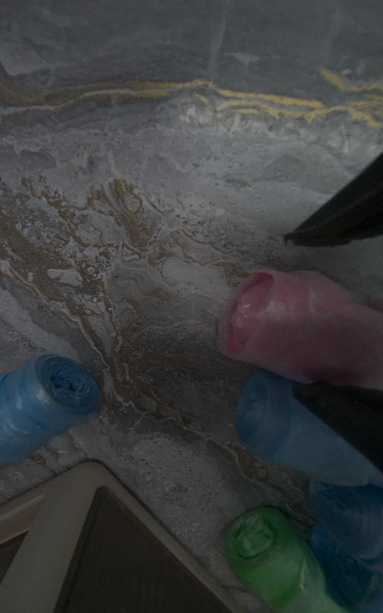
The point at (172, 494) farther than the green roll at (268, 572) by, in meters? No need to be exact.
0.03

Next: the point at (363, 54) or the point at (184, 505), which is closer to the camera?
point at (363, 54)

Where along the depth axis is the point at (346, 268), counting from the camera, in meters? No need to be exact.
0.12

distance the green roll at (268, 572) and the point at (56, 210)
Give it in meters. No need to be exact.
0.20

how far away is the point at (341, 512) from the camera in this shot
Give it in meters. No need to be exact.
0.12

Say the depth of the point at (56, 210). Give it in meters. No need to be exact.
0.11

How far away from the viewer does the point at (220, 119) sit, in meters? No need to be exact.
0.11

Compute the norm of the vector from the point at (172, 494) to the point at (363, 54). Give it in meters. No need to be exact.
0.23

